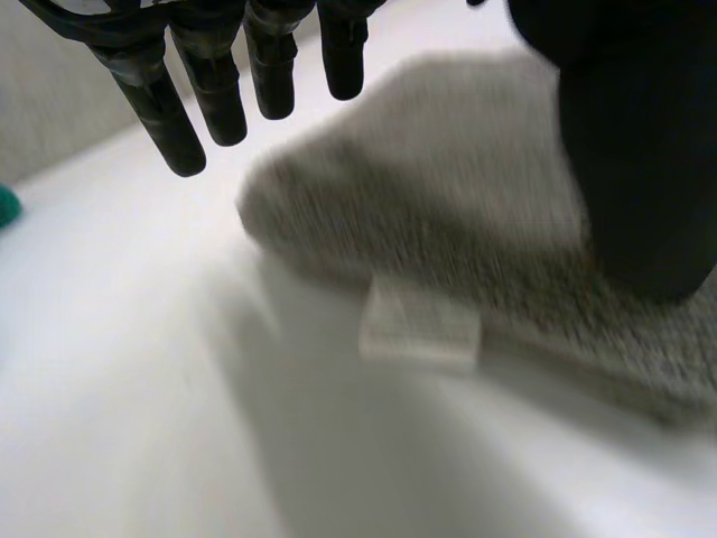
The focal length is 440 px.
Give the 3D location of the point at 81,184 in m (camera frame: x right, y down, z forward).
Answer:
(-0.292, -0.093, 0.457)

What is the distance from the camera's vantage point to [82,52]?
0.535 meters

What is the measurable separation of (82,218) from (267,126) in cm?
18.2

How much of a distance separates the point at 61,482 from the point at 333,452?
0.122m

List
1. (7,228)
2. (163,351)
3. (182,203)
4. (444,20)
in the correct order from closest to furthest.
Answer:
(163,351), (182,203), (7,228), (444,20)

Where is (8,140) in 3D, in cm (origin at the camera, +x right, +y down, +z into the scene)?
(-43.0, -16.2, 53.4)

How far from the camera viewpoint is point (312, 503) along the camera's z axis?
167 millimetres

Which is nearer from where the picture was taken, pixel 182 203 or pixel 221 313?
pixel 221 313

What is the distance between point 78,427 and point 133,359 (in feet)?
0.127

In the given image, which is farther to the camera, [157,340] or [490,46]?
[490,46]

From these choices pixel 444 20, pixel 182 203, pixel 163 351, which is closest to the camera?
pixel 163 351

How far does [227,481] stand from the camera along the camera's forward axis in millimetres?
175

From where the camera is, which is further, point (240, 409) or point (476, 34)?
point (476, 34)

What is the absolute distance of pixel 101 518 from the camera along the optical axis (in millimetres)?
178

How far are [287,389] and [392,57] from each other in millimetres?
387

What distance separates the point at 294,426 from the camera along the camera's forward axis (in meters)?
0.188

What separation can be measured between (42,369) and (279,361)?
138mm

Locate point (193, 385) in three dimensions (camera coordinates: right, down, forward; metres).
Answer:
(-0.079, 0.053, 0.208)

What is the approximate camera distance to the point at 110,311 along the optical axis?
26.0cm

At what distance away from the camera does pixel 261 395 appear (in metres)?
0.201

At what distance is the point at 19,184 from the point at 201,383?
1.732 feet

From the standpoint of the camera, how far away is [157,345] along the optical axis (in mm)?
230

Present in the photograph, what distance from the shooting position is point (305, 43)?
2.172 ft
